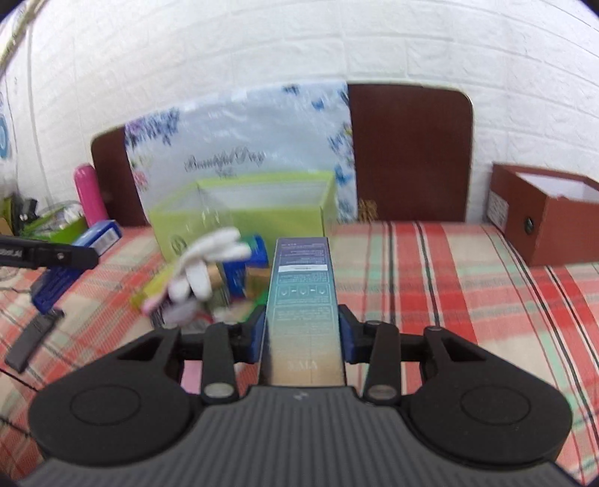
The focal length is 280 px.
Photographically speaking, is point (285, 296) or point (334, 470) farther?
point (285, 296)

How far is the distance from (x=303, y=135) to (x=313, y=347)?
0.41 metres

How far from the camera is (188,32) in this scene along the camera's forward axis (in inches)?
15.48

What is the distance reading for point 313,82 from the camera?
15.85 inches

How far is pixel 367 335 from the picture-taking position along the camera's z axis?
3.80 inches

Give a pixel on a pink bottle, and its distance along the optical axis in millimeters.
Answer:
(90, 195), 534 millimeters

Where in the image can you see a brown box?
(550, 221)

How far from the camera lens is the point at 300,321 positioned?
0.379 ft

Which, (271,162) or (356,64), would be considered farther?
(271,162)

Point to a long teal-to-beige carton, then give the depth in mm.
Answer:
[302,300], 128 mm

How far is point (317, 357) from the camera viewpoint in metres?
0.10

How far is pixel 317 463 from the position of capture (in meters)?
0.04

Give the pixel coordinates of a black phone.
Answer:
(32, 343)

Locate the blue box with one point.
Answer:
[99, 236]

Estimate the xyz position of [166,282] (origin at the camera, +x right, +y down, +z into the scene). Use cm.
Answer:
(-15.4, 4.3, 29.1)

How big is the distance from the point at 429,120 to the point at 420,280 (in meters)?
0.26

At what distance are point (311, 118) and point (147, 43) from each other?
0.41 metres

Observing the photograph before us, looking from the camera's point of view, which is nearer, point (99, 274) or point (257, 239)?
point (257, 239)

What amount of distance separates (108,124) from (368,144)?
1.993 feet

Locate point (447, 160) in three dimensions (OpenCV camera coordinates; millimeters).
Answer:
(247, -141, 409)

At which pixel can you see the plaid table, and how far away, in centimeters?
(449,285), 31.2 centimeters

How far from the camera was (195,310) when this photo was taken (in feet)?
0.81

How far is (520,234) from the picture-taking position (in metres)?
0.32
